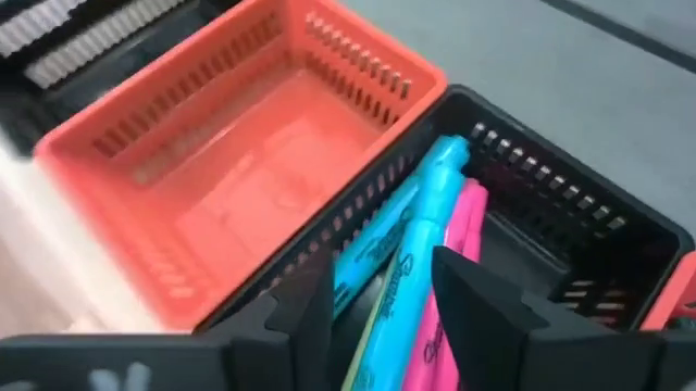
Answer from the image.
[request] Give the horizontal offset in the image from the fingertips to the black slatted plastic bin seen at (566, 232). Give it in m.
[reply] right 0.091
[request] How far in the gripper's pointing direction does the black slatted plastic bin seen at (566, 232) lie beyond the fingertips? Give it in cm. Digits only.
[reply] 5.3
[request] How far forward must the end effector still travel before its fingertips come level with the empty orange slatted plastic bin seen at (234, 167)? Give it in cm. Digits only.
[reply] 10.4
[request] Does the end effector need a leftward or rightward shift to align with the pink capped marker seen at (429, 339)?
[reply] right
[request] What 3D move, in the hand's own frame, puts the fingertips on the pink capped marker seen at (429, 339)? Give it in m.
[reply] right 0.021, down 0.046, forward 0.015
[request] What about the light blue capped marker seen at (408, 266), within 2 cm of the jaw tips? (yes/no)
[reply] no
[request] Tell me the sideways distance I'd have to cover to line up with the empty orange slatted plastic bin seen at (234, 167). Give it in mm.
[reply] left 78
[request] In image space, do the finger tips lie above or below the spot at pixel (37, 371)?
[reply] above
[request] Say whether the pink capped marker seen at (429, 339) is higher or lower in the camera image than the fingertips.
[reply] lower
